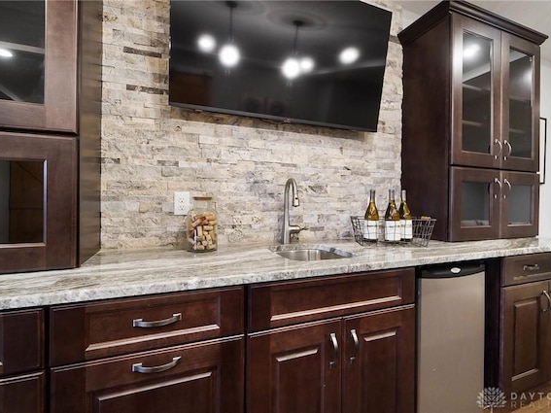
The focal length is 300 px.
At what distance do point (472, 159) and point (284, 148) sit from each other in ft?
4.04

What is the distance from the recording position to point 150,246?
159 centimetres

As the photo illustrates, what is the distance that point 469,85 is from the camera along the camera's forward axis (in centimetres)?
199

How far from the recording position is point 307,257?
1784 millimetres

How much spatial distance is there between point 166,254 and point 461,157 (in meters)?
1.85

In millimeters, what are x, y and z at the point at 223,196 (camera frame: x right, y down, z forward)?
(-300, -56, 1753)

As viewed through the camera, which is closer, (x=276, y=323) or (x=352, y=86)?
(x=276, y=323)

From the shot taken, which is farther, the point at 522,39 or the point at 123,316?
the point at 522,39

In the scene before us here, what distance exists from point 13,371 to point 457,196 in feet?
7.34

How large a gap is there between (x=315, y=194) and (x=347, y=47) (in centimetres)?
95

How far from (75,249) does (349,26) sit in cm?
191

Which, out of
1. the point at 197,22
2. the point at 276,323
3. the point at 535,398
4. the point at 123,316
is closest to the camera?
the point at 123,316

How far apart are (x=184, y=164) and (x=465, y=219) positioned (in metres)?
1.82

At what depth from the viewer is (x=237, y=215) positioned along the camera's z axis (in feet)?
5.89

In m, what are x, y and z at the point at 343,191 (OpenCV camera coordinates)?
(0.48, -0.10, 2.12)

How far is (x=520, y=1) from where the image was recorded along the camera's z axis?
2.28 metres

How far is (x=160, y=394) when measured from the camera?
95cm

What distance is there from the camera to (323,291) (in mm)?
1203

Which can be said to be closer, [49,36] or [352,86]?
[49,36]

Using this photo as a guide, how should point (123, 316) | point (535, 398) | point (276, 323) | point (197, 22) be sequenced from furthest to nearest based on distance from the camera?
point (535, 398), point (197, 22), point (276, 323), point (123, 316)

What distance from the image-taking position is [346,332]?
1242mm

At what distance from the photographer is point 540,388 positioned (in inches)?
78.1

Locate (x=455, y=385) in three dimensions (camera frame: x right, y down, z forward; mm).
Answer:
(898, 894, 1511)
